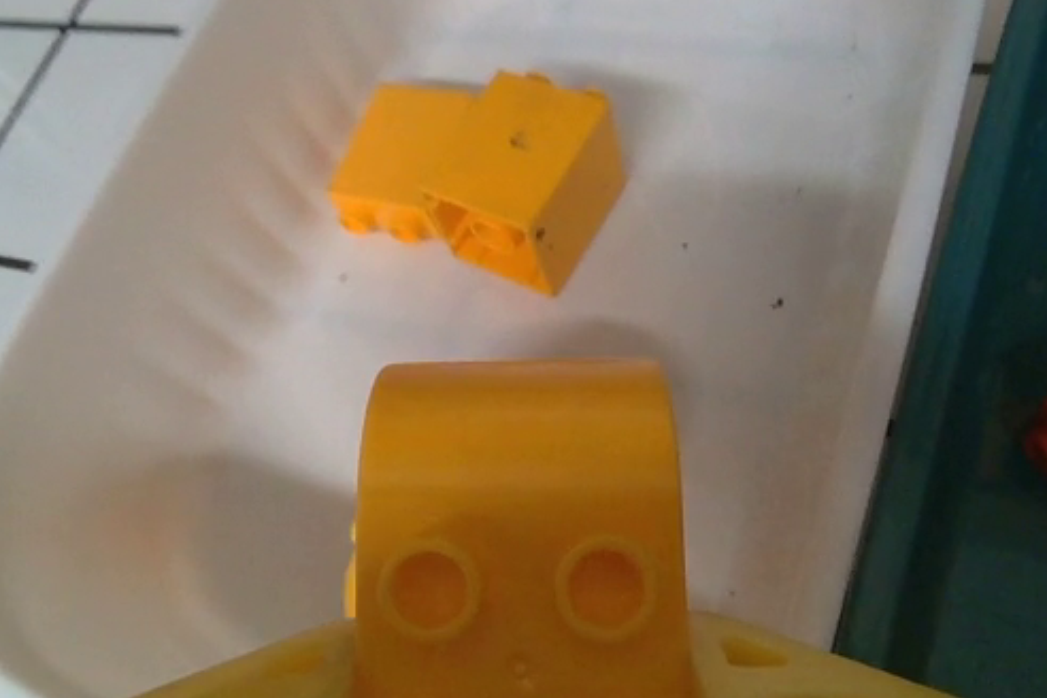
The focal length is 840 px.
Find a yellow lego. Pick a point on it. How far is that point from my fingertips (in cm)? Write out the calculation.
Where the fingertips would meet: at (520, 663), depth ≈ 9.3 cm
Yellow lego: at (405, 130), depth ≈ 22.6 cm
Ahead = object depth - fingertip depth = 22.6 - 9.3 = 13.3 cm
Right of the fingertips ≈ -2.8 cm
Down from the fingertips ≈ -9.4 cm
Total distance = sqrt(ahead^2 + right^2 + down^2) = sqrt(13.3^2 + (-2.8)^2 + (-9.4)^2) = 16.5 cm
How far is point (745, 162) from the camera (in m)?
0.213
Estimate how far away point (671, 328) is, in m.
0.200
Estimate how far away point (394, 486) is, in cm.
8.0
